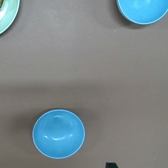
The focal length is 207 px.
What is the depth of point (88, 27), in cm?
53.5
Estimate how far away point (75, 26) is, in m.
0.532
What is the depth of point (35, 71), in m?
0.549
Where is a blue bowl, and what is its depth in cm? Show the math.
Pixel: (58, 133)
Opposite edges: (32, 133), (85, 133)
Size in pixels = 85 − 32 = 53 px
True size ≈ 13.6 cm
Depth = focal length × true size / size in pixels = 207 × 13.6 / 53 = 53.1 cm
